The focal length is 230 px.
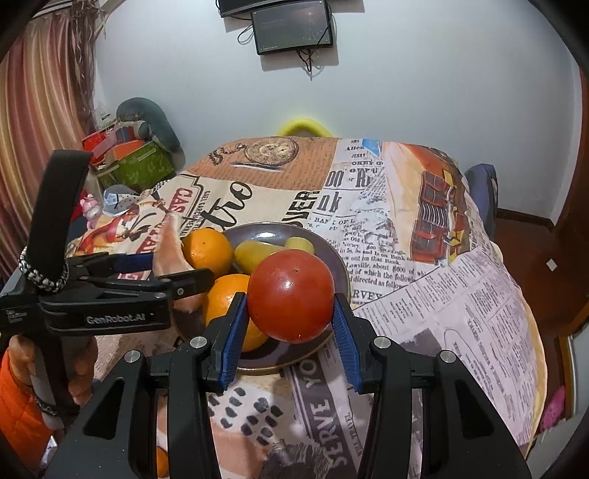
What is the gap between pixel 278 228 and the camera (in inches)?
11.84

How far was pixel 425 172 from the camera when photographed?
1.215 ft

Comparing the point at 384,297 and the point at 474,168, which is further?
the point at 474,168

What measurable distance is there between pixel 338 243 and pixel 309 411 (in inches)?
7.90

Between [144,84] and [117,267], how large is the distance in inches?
68.20

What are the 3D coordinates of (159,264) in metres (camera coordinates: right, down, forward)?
(-0.129, 0.021, 0.203)

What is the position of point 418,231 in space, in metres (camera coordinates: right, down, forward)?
(0.178, -0.017, 0.277)

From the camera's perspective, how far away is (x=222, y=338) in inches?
3.01

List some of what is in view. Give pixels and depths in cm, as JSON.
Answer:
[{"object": "tomato", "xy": [291, 295], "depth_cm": 9.9}, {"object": "plate", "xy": [331, 254], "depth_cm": 26.0}]

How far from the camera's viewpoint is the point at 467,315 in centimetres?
17.8

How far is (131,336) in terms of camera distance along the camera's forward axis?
207 millimetres

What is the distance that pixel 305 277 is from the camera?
0.339ft

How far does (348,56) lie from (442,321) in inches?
48.16

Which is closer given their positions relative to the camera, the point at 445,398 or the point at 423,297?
the point at 445,398

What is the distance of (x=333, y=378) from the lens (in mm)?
170

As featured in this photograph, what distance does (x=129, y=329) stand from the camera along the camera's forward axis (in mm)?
96

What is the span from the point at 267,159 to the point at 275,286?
1.489 ft

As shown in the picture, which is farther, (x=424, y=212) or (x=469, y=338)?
(x=424, y=212)
